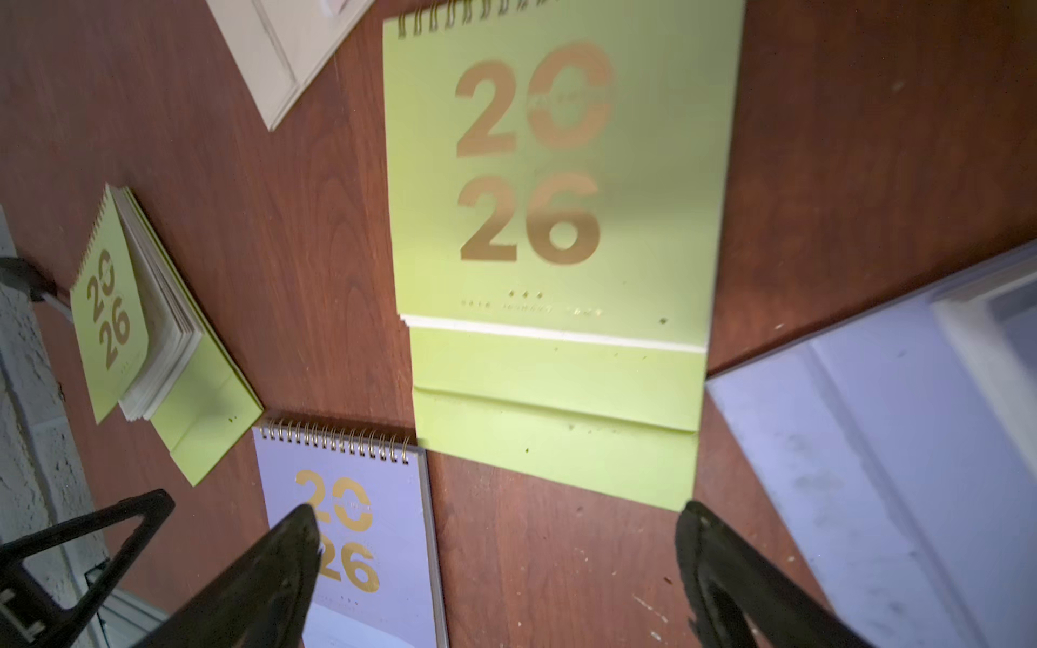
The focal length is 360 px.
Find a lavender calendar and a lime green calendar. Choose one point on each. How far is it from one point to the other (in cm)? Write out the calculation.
Lavender calendar: at (358, 473), depth ~ 23.8 cm
Lime green calendar: at (559, 109), depth ~ 16.3 cm
Offset across the image ~ 21.8 cm
Depth offset = 23.8 - 16.3 = 7.5 cm
Distance = sqrt(offset across the image**2 + depth offset**2) = sqrt(21.8**2 + 7.5**2) = 23.1 cm
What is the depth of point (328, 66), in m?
0.206
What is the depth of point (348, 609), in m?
0.272
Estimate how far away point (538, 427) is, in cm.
19.5
